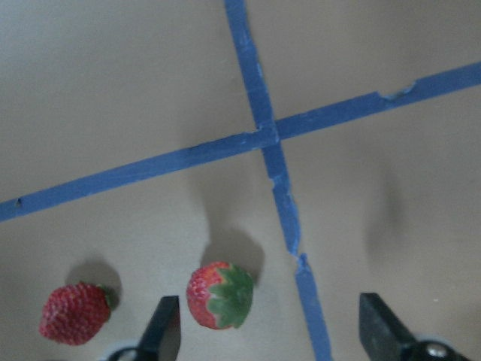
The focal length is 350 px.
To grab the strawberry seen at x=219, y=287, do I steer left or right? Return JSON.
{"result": "left"}
